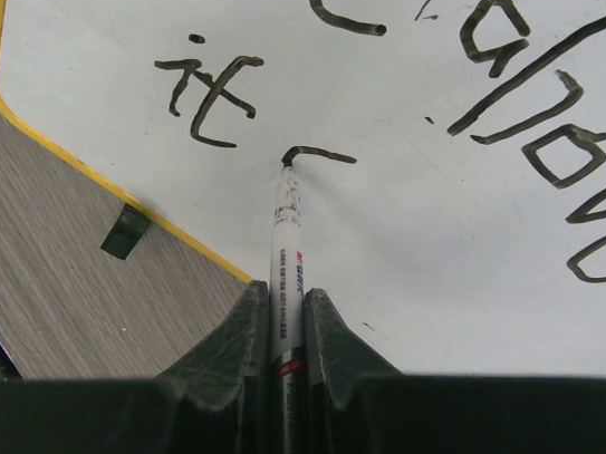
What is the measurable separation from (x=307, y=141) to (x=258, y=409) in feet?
0.336

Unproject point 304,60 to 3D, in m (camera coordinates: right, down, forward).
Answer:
(0.000, -0.050, 0.147)

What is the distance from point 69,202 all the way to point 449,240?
18.5 centimetres

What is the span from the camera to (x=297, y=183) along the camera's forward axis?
0.610 ft

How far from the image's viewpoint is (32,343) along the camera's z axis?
0.816 feet

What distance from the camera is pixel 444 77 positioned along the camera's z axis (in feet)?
0.450

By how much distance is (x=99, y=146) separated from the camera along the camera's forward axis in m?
0.207

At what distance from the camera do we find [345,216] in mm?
192

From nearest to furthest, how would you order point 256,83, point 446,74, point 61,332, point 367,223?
point 446,74 → point 256,83 → point 367,223 → point 61,332

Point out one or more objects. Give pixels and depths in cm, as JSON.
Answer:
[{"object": "board", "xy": [457, 256], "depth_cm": 18.8}, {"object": "white marker", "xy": [287, 233], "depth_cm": 15.1}]

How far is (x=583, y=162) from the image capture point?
0.469 ft

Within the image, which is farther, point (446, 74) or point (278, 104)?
point (278, 104)

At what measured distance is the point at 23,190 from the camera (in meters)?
0.238

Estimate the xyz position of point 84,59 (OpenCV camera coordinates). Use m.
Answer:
(-0.079, -0.060, 0.174)

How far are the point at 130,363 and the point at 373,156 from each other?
18.2cm

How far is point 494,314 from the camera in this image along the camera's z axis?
0.206 metres

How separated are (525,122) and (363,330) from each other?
0.142 meters

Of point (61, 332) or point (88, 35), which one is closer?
point (88, 35)
